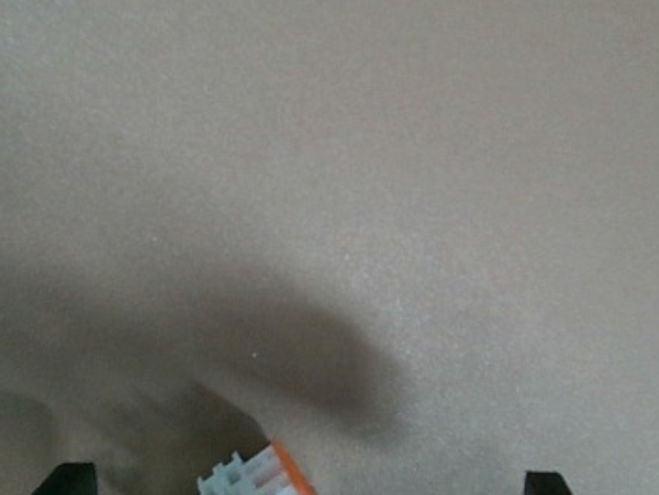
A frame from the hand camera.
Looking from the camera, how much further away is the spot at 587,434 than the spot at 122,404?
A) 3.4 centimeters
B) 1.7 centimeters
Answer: A) 3.4 centimeters
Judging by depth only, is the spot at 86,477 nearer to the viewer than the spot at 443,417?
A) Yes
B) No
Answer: A) Yes
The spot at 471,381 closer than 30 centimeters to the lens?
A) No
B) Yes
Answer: B) Yes
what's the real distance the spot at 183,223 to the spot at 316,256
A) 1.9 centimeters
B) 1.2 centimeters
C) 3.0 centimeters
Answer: C) 3.0 centimeters
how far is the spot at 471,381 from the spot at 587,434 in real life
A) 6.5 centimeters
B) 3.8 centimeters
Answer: B) 3.8 centimeters
